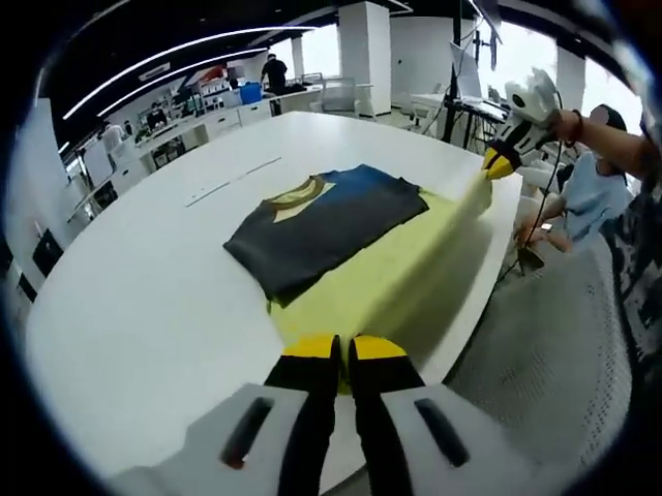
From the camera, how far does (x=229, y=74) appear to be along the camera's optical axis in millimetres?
3537

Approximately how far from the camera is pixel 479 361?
171 mm

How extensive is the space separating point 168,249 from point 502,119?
99.9 cm

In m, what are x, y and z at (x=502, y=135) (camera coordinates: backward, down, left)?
(-0.253, -0.175, -0.264)

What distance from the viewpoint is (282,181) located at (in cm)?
46.5

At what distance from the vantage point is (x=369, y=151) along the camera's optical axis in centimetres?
56.2

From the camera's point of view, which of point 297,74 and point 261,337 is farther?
point 297,74

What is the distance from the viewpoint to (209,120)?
67.76 inches

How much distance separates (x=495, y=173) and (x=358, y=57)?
4.698 meters

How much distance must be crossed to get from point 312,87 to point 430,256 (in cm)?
339.6

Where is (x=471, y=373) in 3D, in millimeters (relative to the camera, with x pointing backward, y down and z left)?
(-165, 135, -134)

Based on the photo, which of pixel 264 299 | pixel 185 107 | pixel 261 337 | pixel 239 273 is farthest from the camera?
pixel 185 107

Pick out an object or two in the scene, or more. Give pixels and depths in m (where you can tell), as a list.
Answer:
- white table [134, 279]
- folded dark shirt [326, 215]: 0.356 m

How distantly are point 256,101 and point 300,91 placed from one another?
2.070 feet

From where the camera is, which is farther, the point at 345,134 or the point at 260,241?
the point at 345,134

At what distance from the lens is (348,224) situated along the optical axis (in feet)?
1.106

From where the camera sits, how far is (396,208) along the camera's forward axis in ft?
1.193

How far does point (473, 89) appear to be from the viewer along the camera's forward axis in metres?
0.619
